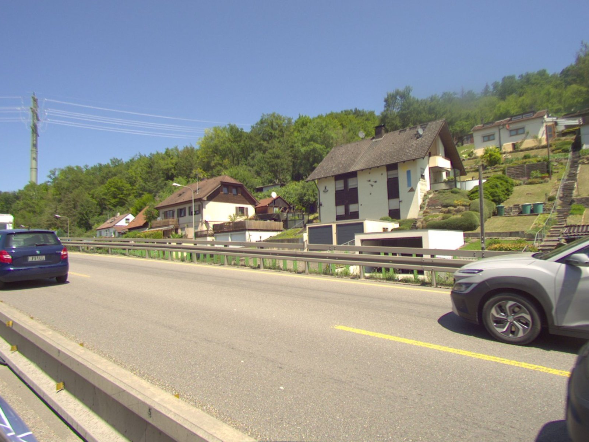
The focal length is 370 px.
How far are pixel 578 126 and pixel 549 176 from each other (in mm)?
11040

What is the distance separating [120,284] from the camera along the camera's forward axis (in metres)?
9.81

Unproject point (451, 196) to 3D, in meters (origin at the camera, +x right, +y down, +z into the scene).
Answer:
(14.59, -2.26, 34.48)

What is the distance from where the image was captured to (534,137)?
52.2 m

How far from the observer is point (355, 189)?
39732mm

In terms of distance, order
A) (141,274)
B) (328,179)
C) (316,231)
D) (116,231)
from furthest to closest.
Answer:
(116,231), (328,179), (316,231), (141,274)

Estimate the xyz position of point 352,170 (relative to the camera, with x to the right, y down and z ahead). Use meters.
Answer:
(6.18, -5.18, 39.04)

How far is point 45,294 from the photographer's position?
831 cm

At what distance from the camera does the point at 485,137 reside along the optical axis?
5816cm

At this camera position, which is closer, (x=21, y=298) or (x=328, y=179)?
(x=21, y=298)

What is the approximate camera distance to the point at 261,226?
41570mm

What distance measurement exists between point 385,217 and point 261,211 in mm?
21548

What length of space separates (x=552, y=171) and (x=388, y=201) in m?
18.9

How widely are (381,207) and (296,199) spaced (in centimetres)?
1715

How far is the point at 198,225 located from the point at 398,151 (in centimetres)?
2651

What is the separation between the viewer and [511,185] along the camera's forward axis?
37.9 meters

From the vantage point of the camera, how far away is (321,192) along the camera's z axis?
4274 cm

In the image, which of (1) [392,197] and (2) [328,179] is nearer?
(1) [392,197]

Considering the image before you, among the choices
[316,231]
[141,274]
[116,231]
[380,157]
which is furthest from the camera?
[116,231]

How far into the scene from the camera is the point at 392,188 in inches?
1445

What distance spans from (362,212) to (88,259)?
32751 millimetres

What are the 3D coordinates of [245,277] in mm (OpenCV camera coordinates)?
(-1392, 1581, 10477)

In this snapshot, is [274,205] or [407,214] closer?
[407,214]
